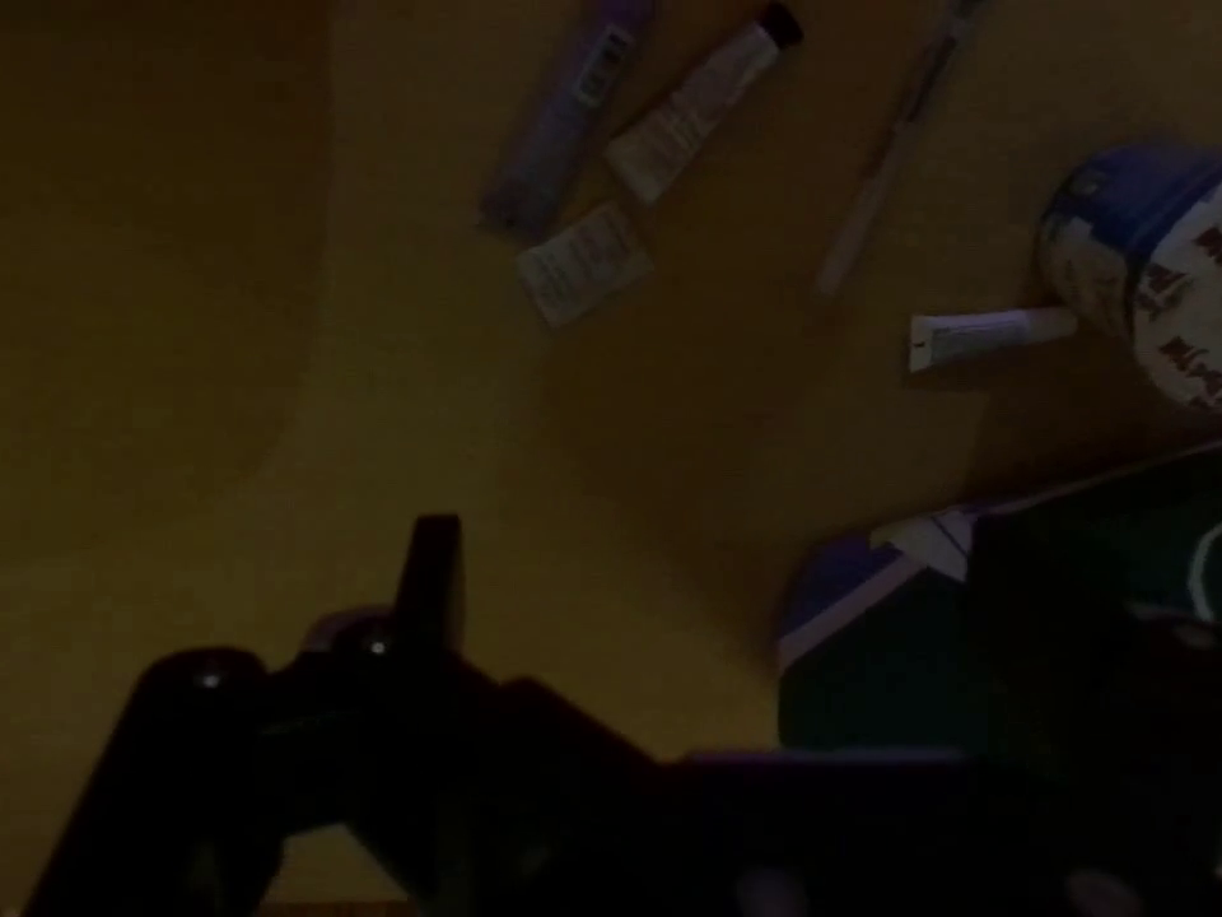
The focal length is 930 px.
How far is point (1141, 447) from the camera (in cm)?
42.3
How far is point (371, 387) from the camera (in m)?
0.383
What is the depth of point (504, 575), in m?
0.426
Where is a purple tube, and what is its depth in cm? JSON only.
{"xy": [536, 173], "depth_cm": 34.3}
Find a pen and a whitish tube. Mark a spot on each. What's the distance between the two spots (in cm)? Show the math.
Pen: at (842, 240), depth ≈ 37.2 cm
Whitish tube: at (955, 339), depth ≈ 39.2 cm
Difference in the image plane ≈ 6.5 cm
Depth difference = 39.2 - 37.2 = 2.0 cm
Distance = sqrt(difference in the image plane^2 + depth difference^2) = sqrt(6.5^2 + 2.0^2) = 6.8 cm
